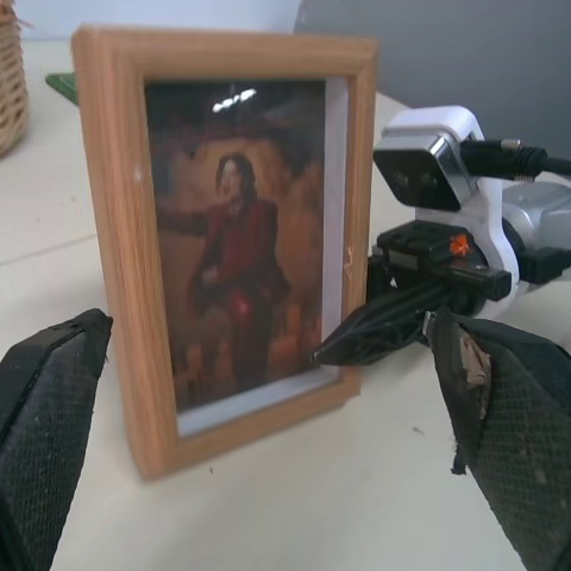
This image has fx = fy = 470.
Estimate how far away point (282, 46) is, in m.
0.168
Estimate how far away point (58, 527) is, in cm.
7.4
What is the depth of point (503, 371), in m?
0.075
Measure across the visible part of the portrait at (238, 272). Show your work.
Real size ~ 13.3 cm
Edges: (235, 81), (241, 392)
Size in pixels = sqrt((241 - 235)**2 + (392 - 81)**2) = 311 px
